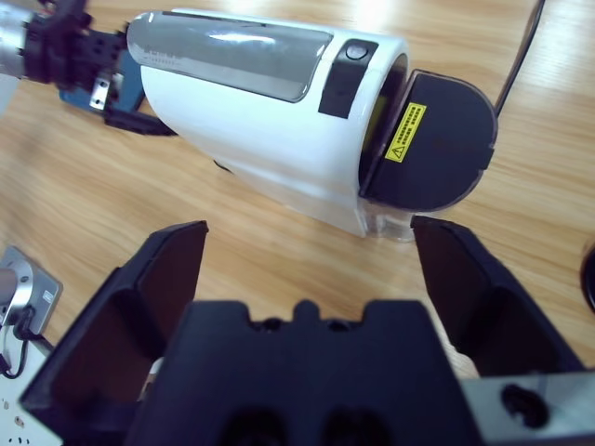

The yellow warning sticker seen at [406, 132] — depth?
19.9 centimeters
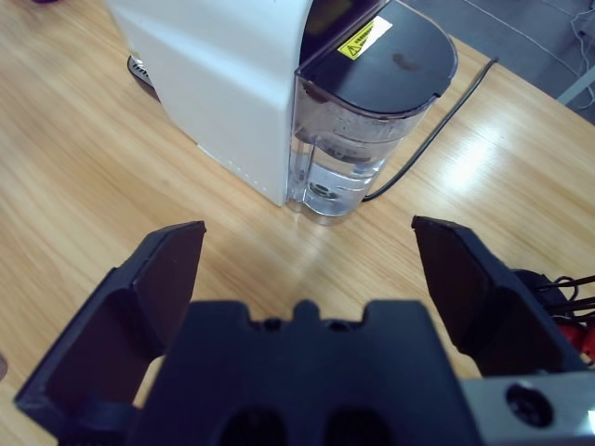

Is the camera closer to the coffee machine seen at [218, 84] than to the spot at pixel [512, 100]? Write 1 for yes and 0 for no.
1
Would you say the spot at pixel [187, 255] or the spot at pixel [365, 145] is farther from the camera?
the spot at pixel [365, 145]
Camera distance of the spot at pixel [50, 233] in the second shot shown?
26.9 centimeters
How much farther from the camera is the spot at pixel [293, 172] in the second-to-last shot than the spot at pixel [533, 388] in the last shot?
17.1 centimeters
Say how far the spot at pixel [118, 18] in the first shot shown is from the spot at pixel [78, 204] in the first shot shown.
41.2 centimeters
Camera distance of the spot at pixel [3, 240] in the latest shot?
26.1 centimeters
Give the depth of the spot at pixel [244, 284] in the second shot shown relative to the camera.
27.3 centimeters
